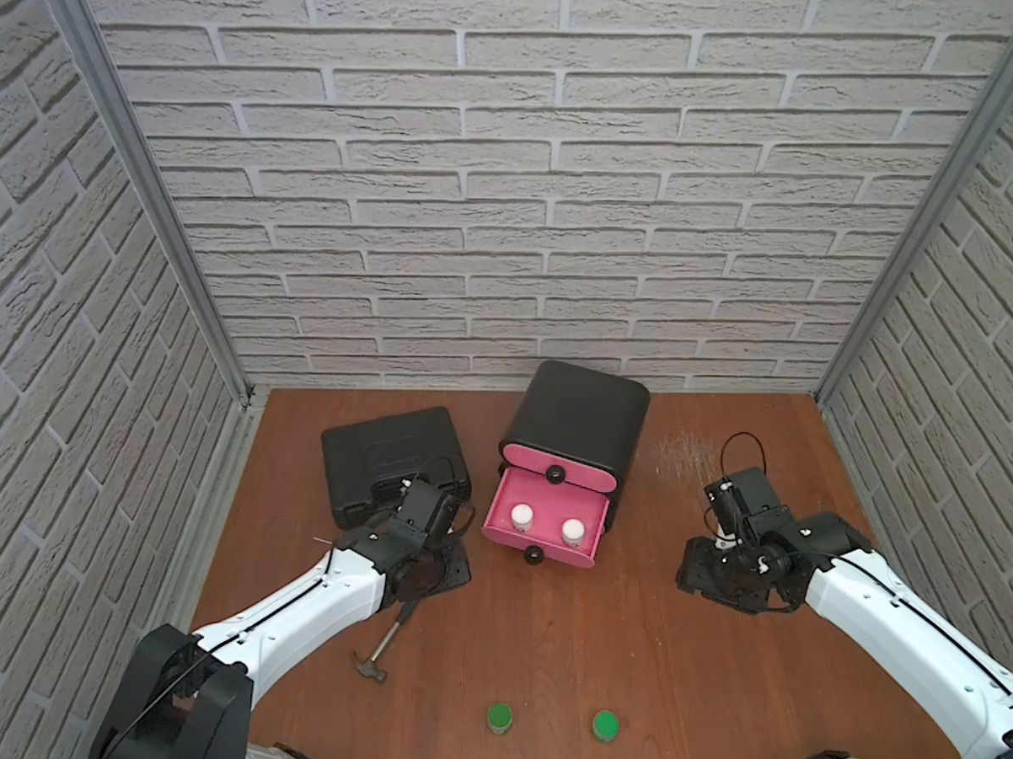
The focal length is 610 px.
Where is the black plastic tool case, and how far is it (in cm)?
(355, 458), 105.6 cm
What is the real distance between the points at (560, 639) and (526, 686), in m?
0.086
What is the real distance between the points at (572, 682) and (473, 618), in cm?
17.5
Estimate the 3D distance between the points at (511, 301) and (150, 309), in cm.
58.8
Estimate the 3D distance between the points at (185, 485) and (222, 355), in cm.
26.1
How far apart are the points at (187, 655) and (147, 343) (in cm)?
66.0
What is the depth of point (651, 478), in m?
1.107
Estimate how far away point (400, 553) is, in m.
0.623
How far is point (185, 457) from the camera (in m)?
1.061
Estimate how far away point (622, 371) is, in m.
1.234
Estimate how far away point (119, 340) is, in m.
0.869
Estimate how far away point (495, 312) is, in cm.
112.5
